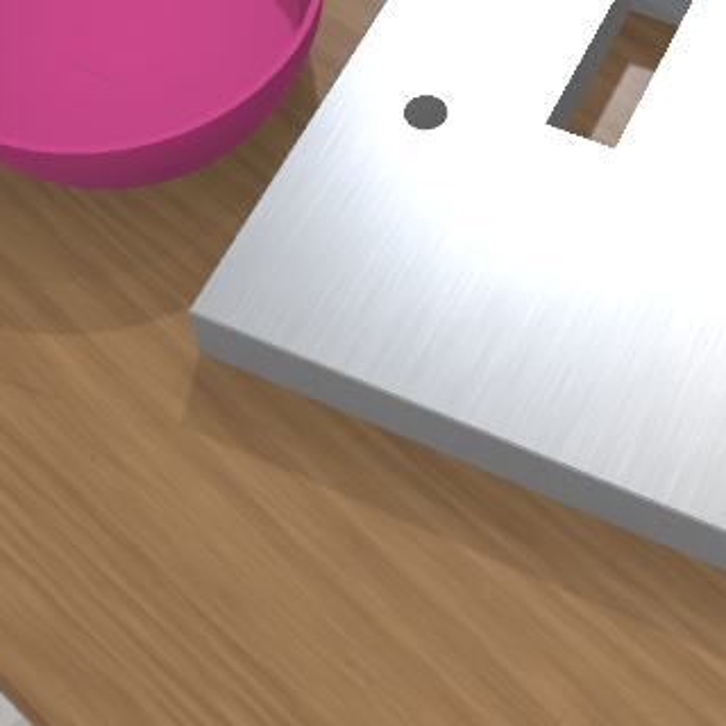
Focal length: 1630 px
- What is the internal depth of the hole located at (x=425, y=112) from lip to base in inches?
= 0.4
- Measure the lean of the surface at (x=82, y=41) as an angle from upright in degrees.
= 90
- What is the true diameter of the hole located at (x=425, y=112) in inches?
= 0.4
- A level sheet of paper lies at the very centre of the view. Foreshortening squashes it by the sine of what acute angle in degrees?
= 60
